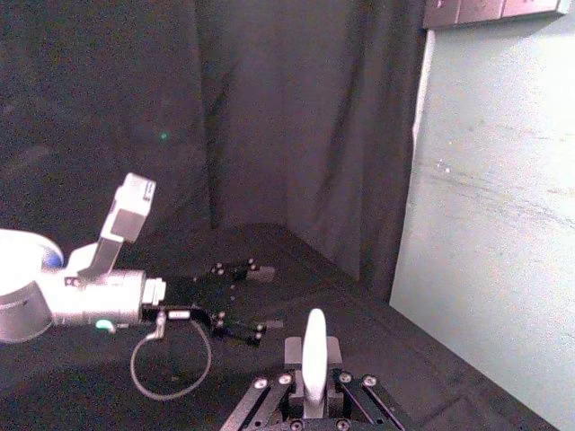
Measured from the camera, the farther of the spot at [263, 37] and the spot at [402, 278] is the spot at [402, 278].
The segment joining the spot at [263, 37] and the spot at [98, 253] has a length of 59 centimeters.
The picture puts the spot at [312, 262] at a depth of 72 centimeters.
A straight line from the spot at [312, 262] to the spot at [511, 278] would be 40 centimeters long.
